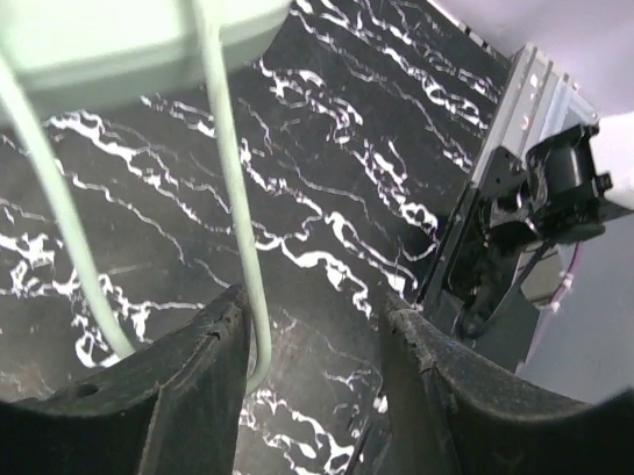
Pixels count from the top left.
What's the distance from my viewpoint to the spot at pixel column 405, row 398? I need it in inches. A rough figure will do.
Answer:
4
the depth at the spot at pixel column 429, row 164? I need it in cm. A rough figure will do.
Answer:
52
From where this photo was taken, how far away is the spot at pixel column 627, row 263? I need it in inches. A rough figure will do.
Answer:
24
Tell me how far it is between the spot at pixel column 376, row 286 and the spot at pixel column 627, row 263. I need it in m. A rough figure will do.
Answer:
0.36
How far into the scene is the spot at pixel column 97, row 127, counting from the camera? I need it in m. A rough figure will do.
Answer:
0.39
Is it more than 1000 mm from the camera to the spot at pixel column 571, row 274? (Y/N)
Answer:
N
